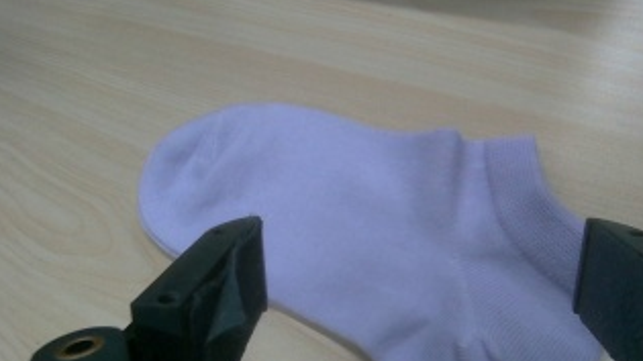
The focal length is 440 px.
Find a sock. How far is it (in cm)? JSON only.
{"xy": [423, 235], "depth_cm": 15.8}
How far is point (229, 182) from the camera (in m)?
0.19
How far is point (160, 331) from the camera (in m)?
0.06
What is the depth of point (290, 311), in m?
0.16
